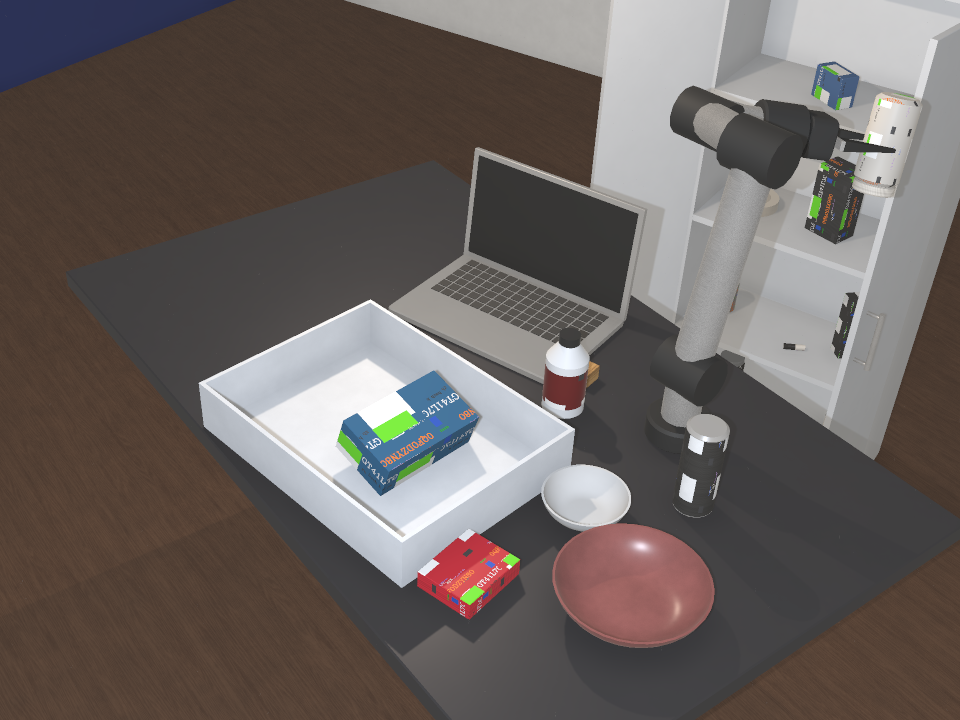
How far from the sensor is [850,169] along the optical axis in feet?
8.523

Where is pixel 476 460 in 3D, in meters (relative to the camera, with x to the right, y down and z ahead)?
(-0.005, 0.134, 1.604)

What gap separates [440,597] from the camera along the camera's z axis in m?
1.402

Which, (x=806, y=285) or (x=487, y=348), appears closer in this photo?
(x=487, y=348)

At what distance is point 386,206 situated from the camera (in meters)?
2.144

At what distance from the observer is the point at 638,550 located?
57.51 inches

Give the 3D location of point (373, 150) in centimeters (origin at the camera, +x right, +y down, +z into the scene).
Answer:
(-37.8, -74.4, 428.2)

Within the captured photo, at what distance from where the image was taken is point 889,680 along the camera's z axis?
8.144ft

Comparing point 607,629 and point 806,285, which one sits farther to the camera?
point 806,285

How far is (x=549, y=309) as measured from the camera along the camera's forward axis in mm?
1881

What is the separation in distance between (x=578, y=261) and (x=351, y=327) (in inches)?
14.75

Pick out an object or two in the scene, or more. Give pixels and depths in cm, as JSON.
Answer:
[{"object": "box", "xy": [406, 432], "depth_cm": 154.4}, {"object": "can", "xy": [700, 465], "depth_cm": 148.2}]

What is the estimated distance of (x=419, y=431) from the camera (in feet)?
5.088

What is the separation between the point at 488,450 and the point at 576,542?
9.03 inches

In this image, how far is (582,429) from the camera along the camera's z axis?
167.0 centimetres

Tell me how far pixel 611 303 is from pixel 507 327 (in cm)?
16.9

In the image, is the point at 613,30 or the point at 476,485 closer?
the point at 476,485

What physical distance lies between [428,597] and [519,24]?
3950 millimetres
